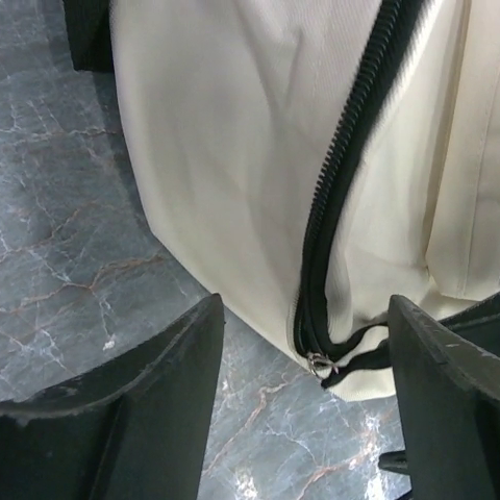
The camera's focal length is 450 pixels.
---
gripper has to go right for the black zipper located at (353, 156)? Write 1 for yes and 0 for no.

1

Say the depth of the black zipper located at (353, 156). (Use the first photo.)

11.2 cm

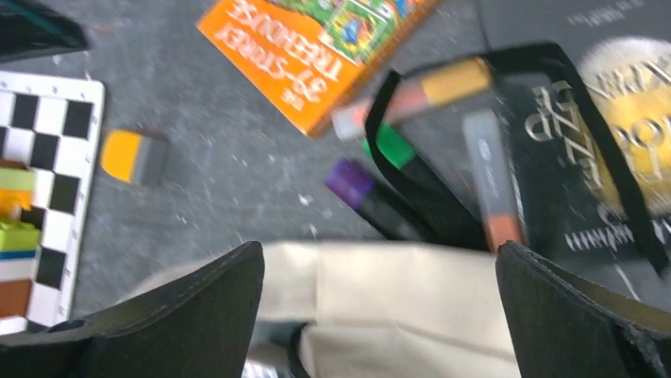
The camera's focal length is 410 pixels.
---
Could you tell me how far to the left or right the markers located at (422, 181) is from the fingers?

2.9 cm right

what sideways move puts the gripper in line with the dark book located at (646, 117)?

16.2 cm right

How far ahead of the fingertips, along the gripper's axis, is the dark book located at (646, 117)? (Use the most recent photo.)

11.5 cm

